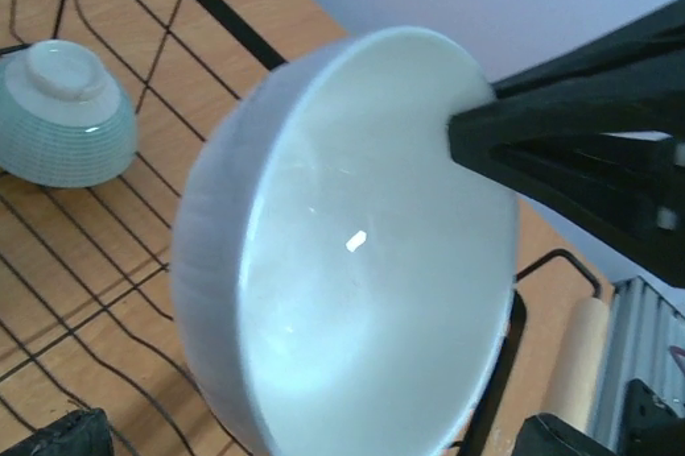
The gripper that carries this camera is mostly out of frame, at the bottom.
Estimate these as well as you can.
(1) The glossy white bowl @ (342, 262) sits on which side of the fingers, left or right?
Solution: right
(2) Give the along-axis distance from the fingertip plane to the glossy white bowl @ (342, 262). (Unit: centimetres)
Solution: 9.8
